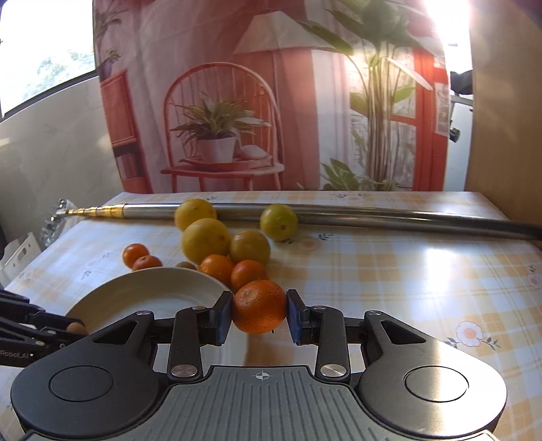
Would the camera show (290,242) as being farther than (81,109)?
No

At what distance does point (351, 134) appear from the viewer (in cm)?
63.4

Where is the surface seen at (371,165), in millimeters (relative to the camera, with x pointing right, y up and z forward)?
(319, 204, 654)

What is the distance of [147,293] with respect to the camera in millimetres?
250

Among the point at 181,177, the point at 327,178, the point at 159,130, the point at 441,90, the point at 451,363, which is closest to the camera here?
the point at 451,363

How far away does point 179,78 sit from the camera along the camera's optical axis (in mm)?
682

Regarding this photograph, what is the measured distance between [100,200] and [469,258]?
1.488 meters

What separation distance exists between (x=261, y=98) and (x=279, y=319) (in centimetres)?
69.4

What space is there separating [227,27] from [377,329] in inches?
31.98

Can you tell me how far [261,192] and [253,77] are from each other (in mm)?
393

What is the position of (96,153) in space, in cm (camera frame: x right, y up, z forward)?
(-85.0, 43.3, 106.1)

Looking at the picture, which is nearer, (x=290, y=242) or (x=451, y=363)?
(x=451, y=363)

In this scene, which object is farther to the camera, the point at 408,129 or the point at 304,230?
the point at 408,129

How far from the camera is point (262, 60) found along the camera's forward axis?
59.0cm

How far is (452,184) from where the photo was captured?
0.586 m

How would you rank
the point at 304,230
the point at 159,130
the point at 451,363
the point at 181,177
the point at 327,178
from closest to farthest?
the point at 451,363
the point at 304,230
the point at 327,178
the point at 159,130
the point at 181,177

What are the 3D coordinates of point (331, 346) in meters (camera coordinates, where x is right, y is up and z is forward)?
(0.022, -0.033, 0.070)

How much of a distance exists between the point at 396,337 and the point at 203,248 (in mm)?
225

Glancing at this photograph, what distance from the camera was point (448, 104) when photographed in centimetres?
47.2

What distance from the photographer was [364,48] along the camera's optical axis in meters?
0.485

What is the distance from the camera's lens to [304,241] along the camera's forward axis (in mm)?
327

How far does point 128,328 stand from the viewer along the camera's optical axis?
0.259 ft

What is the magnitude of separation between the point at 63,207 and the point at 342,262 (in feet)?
2.356
